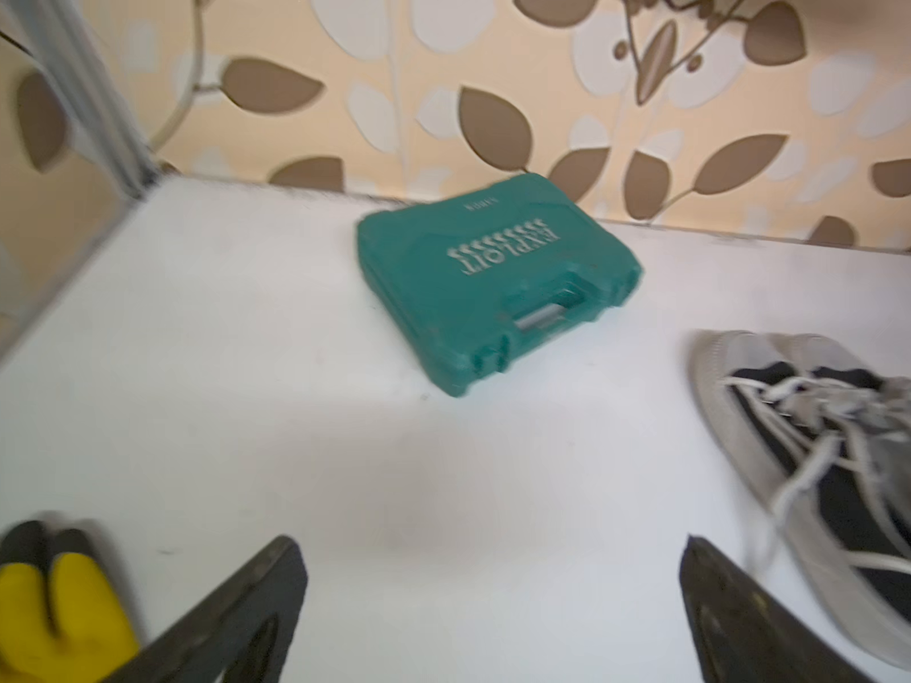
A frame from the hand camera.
What is the lateral distance, with direction, from the gripper tips to the green tool case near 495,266 in centimetres?
0.4 centimetres to the right
How big is the gap between the gripper tips and the sneaker near 795,425 in centimetres?
approx. 30.7 centimetres
Moving forward 50 centimetres along where it's aimed, does the hand stay short of the green tool case? Return a boolean.
false
